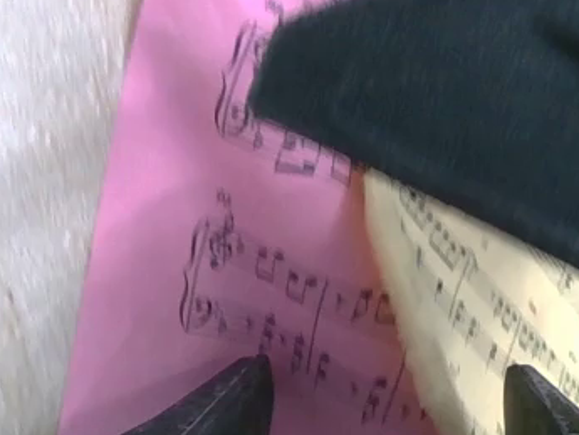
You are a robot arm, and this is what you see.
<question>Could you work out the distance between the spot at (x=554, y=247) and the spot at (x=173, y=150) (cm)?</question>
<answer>Around 8.9 cm</answer>
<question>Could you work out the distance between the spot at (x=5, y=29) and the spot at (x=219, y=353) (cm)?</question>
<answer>Around 7.0 cm</answer>
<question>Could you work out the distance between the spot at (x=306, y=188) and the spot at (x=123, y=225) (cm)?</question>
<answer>Around 4.0 cm</answer>
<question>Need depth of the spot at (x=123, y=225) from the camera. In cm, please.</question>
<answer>Around 14.1 cm</answer>
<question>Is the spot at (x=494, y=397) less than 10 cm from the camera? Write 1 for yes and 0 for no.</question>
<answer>0</answer>
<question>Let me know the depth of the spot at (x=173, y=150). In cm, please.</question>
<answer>Around 14.8 cm</answer>
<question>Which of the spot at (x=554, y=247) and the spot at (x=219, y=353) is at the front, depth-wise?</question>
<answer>The spot at (x=554, y=247)</answer>
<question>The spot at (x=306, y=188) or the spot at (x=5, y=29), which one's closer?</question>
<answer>The spot at (x=5, y=29)</answer>
